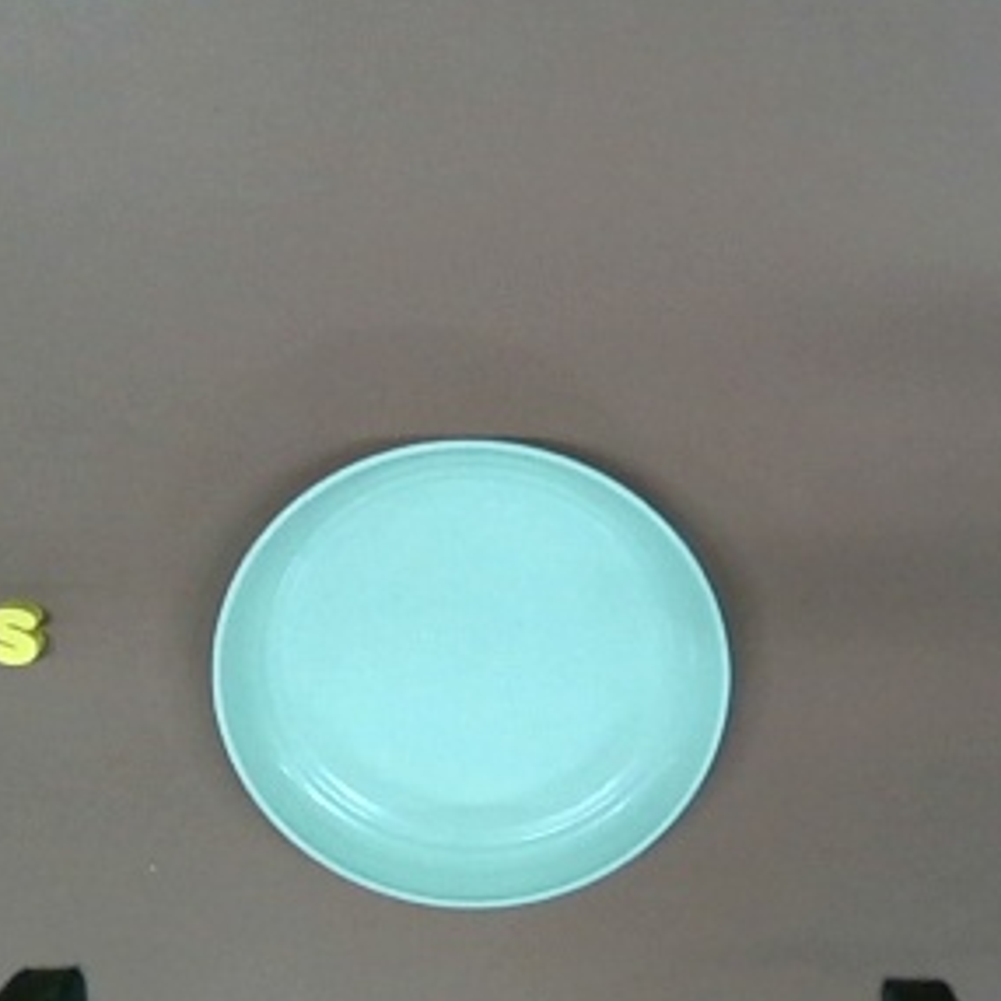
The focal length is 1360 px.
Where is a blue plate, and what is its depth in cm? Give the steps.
Location: (474, 666)
Endpoints: (215, 673), (729, 673)
Size in pixels = 729 - 215 = 514 px
Actual size ≈ 19.8 cm
Distance from the camera = focal length * actual size / size in pixels = 1360 * 19.8 / 514 = 52.4 cm
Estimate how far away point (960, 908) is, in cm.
58.8
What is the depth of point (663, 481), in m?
0.52
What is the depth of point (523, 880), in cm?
55.7
